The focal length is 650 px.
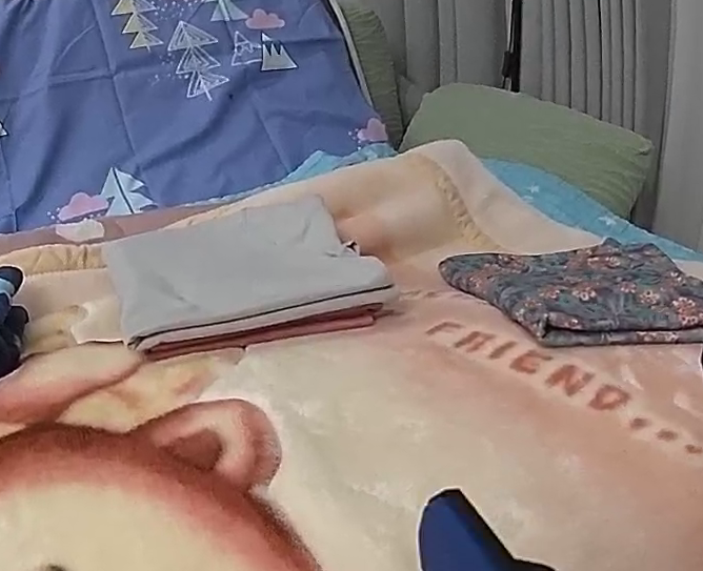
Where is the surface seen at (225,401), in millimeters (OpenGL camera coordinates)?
(-81, -76, -409)

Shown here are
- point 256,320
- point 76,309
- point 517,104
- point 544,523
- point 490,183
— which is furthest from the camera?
point 517,104

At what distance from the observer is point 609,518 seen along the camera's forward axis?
31.8 centimetres

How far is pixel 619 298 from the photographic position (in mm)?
493

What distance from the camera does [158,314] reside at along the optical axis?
486mm

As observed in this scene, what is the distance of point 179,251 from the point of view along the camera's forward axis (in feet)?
2.007

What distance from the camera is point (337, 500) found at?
33.3 centimetres

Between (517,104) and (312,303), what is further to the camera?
(517,104)

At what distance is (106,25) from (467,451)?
1107mm

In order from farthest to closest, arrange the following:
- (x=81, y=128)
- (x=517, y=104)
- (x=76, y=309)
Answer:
1. (x=517, y=104)
2. (x=81, y=128)
3. (x=76, y=309)

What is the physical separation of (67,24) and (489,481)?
3.718ft

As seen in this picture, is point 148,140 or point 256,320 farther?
point 148,140

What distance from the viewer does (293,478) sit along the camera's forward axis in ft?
1.139

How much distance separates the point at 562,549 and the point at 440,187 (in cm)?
61.1

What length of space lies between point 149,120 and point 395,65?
0.773 metres

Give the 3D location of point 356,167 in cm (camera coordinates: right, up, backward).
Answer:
(1.0, 15.6, -85.5)

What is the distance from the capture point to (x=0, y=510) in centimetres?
31.1

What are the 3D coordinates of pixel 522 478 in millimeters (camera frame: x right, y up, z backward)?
(103, -106, -349)

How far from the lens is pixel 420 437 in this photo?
1.250ft

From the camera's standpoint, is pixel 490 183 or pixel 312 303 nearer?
pixel 312 303

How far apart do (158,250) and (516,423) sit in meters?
0.388

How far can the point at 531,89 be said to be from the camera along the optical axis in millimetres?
1357

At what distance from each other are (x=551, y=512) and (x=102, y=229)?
2.340 ft
